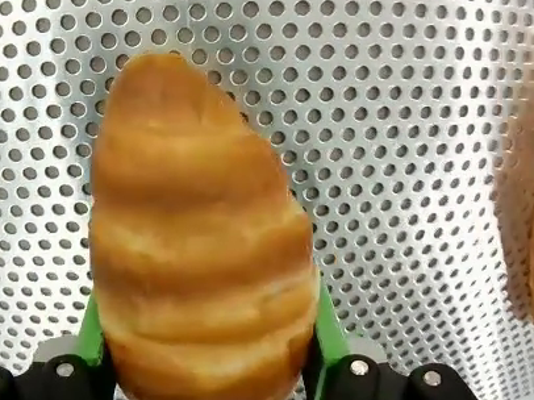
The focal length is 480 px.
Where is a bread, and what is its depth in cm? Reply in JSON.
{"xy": [205, 278], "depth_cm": 10.2}
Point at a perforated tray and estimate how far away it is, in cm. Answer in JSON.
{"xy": [393, 1], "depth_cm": 13.8}
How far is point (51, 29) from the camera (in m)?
0.138
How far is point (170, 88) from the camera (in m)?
0.107
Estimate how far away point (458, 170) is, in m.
0.161
